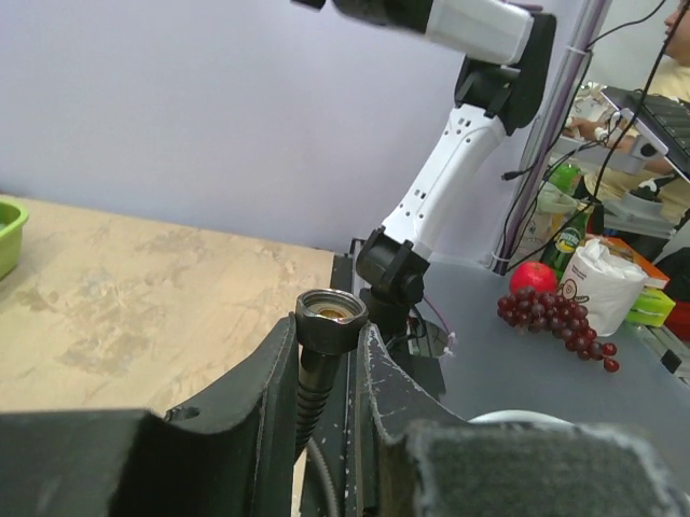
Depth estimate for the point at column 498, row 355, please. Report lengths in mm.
613
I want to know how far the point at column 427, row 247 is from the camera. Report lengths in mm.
534
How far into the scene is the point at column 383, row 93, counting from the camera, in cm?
73.3
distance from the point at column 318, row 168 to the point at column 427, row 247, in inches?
13.8
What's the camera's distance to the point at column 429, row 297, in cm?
72.3
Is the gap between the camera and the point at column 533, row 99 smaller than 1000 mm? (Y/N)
Y
